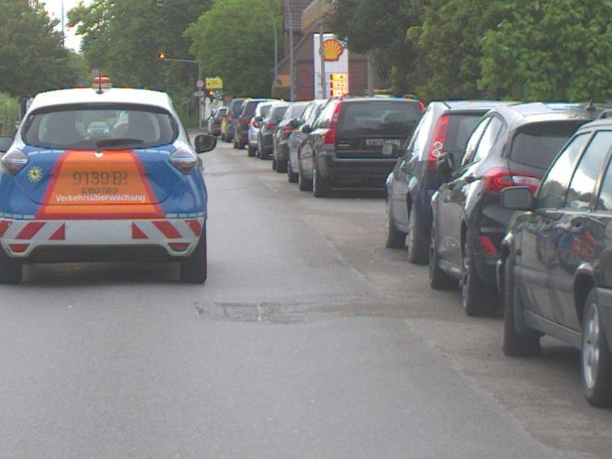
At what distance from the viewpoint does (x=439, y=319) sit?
1779 centimetres

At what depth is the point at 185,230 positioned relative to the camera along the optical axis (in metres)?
21.2

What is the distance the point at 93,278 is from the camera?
21.5 m

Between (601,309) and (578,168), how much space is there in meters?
1.45

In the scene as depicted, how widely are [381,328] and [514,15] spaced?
29.2 metres

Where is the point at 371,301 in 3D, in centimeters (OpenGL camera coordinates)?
(46, -49, -1933)

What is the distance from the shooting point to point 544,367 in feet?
48.7

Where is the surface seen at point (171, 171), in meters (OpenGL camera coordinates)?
(-1.02, 0.44, -21.24)

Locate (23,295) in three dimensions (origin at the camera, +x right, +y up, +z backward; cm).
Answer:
(-202, -47, -1983)

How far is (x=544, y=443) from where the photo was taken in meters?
11.7

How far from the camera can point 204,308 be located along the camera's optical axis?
61.6 feet

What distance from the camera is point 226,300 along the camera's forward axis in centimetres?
1908

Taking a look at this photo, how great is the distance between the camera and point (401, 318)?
17.6 meters

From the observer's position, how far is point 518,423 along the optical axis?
12.3 meters

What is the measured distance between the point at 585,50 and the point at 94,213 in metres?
25.0
